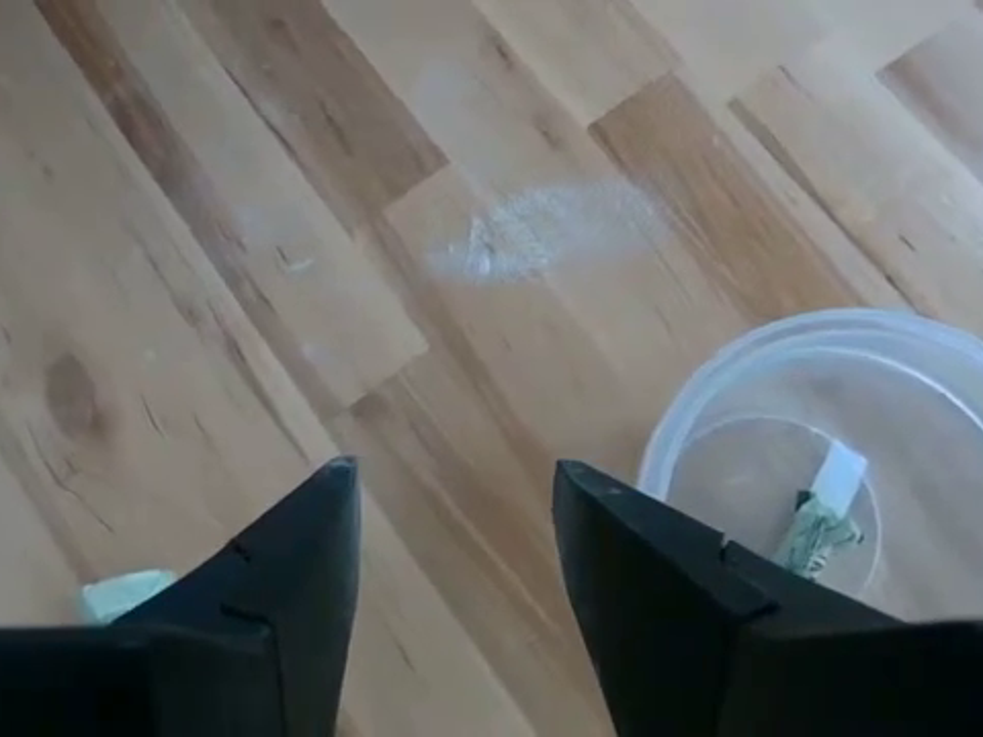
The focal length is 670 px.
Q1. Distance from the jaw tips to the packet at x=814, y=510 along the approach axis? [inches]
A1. 3.0 in

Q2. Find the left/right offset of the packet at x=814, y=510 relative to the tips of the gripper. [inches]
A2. right 4.6 in

